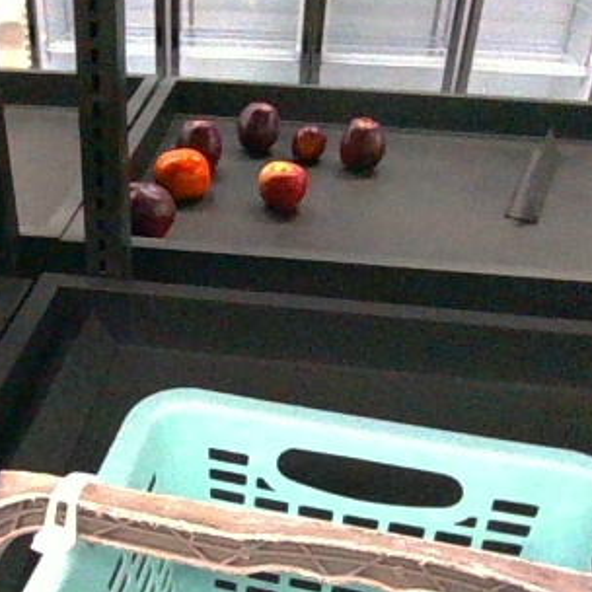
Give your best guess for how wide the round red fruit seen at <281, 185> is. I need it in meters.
0.075 m
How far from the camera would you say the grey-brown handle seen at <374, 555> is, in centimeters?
23.9 cm
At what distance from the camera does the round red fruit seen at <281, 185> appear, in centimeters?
118.3 cm
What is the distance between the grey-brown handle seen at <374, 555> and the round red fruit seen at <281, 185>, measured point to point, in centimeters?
98.7 cm
